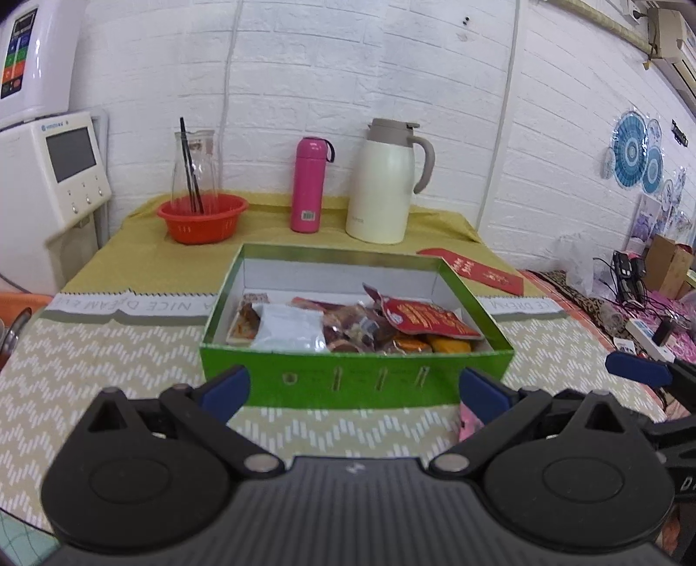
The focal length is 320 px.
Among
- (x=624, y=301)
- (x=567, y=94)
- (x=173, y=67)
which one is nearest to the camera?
(x=173, y=67)

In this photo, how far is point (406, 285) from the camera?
46.3 centimetres

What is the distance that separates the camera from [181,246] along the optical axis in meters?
0.528

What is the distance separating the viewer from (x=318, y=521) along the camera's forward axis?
1.71 inches

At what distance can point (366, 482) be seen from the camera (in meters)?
0.054

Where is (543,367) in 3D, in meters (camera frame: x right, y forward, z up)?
(0.242, 0.368, -0.102)

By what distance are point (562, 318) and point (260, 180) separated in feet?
2.204

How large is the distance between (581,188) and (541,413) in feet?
3.632

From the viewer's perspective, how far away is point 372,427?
267 mm

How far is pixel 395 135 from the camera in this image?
0.582 m

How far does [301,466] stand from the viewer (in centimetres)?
5.8

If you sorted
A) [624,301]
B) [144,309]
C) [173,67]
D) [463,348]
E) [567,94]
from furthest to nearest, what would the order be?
[624,301] > [567,94] > [173,67] > [144,309] > [463,348]

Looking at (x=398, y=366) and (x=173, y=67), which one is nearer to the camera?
(x=398, y=366)

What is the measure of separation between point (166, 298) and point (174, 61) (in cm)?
52.2

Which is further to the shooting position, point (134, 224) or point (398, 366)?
point (134, 224)

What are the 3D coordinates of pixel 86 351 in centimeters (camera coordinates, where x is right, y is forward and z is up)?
(-30.6, 26.2, -6.9)

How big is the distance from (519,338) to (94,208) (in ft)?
2.673

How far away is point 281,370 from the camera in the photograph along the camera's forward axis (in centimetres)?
24.3

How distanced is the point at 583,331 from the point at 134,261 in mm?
773

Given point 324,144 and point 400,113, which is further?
point 400,113

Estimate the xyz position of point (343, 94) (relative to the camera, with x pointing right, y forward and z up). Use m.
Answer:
(-0.033, 0.610, 0.421)

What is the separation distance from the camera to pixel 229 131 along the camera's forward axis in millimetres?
594
